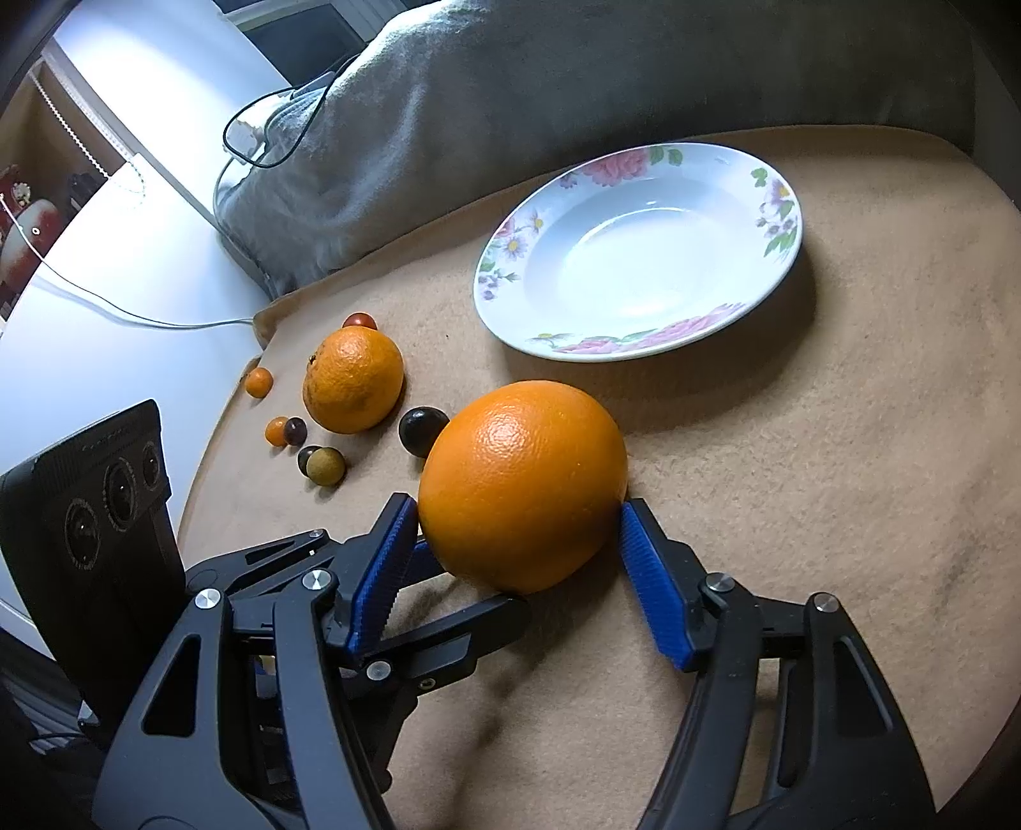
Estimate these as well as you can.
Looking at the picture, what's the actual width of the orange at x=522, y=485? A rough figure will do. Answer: 6 cm.
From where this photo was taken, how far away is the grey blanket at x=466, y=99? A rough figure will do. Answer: 22 cm.
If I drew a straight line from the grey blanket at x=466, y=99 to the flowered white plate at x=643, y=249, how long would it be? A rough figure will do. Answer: 17 cm.
